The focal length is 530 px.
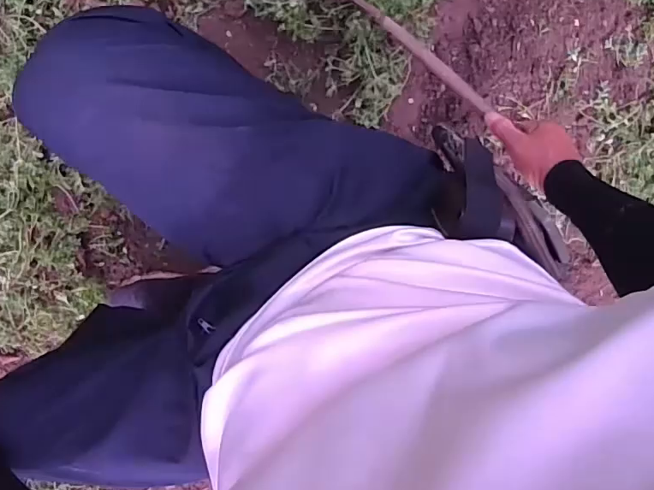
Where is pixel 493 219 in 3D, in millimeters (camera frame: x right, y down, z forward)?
(127, -20, 388)

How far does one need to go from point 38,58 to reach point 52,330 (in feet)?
2.13

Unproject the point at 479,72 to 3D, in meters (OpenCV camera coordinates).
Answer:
(0.239, -0.273, 0.773)

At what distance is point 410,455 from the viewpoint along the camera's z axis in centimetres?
20.5

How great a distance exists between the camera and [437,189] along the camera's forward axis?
0.46m

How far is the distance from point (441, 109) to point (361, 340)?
608 mm

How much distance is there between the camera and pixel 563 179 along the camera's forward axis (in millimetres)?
508

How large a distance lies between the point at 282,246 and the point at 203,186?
0.08 m

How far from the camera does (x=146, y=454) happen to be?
18.85 inches

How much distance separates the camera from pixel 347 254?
39.1cm

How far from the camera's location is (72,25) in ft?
1.14

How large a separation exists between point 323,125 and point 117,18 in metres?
0.19

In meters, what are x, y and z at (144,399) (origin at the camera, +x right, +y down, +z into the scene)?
(-0.181, 0.153, 0.483)

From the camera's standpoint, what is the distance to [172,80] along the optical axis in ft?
1.13

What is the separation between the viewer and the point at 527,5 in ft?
2.50

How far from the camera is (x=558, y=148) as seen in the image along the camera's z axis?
1.812 ft
